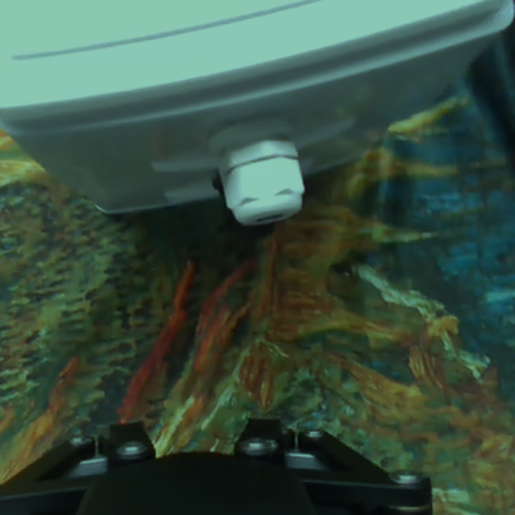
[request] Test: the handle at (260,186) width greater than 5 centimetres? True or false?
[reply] false
